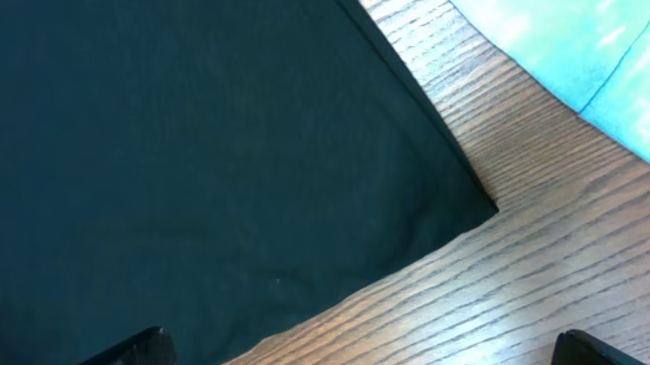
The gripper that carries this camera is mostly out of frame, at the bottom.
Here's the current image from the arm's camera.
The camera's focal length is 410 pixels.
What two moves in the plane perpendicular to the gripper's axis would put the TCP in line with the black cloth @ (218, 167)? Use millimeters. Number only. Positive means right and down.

[-99, 21]

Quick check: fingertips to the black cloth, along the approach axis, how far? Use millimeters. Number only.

187

